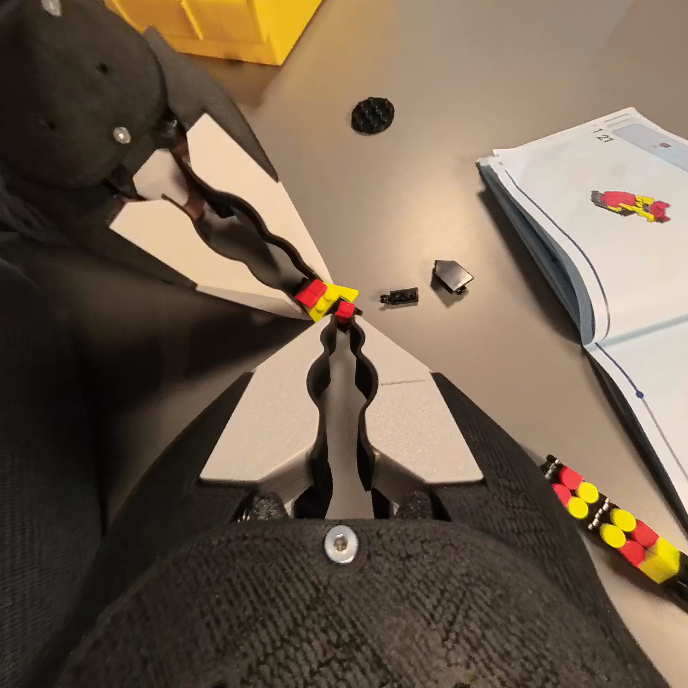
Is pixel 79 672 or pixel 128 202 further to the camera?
pixel 128 202

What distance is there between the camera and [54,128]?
0.110 meters

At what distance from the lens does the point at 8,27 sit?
0.329 ft

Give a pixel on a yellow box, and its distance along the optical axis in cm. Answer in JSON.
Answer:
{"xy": [223, 26], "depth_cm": 22.1}

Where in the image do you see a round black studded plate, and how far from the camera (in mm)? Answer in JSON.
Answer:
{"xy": [372, 114], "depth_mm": 215}

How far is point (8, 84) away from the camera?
4.05 inches

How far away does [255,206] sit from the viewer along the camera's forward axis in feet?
0.470

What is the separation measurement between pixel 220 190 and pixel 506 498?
0.521 feet

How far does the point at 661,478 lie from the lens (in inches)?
5.15

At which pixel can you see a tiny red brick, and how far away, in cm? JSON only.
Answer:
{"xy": [344, 309], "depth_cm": 14.9}

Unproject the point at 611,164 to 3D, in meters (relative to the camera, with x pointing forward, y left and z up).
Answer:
(0.164, -0.152, 0.102)

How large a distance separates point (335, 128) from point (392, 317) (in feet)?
0.528

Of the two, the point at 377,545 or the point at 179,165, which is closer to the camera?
the point at 377,545

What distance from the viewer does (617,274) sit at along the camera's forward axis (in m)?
0.136

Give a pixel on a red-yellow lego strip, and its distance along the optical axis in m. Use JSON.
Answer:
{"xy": [614, 525], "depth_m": 0.122}

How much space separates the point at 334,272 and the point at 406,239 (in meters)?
0.050

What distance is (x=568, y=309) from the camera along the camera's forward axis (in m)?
0.153

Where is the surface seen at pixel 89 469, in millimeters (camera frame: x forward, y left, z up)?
(152, 134, -66)

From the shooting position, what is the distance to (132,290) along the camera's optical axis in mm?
206

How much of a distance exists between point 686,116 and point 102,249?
33.6 cm
